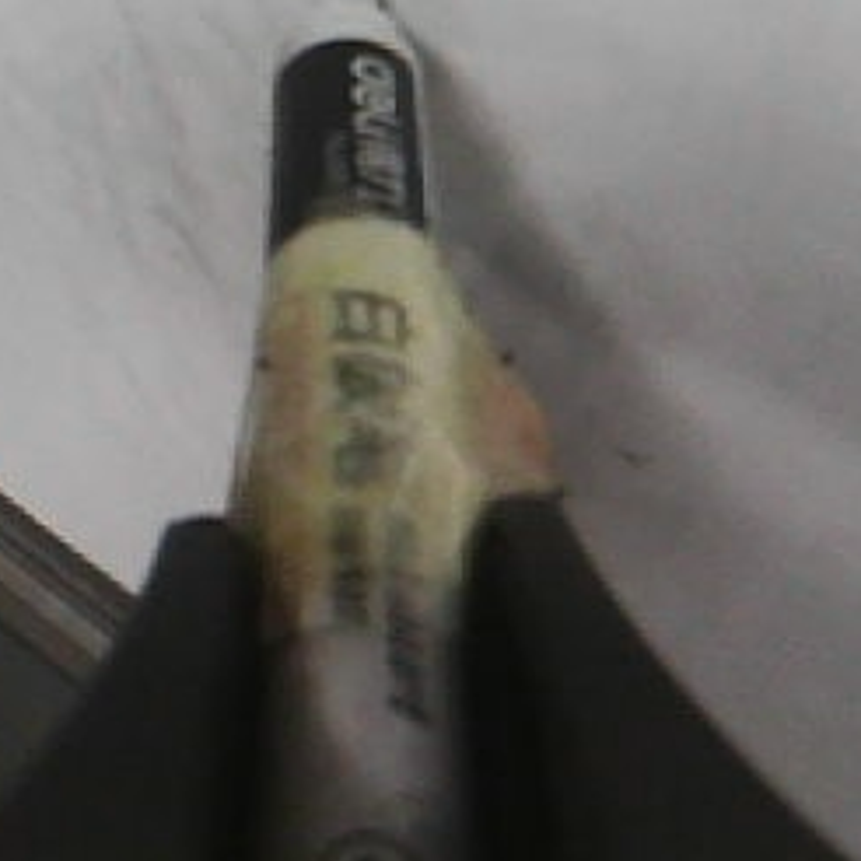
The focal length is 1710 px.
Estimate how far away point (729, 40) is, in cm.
16.0
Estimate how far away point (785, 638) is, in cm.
17.8
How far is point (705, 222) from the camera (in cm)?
16.8
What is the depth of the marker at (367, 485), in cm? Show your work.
Real span ≈ 1.7 cm
Endpoints: (238, 473), (489, 498)
Apparent span = √((489 − 238)² + (498 − 473)²) = 252 px
Distance from the camera = focal length × real span / apparent span = 1710 × 1.7 / 252 = 11.5 cm
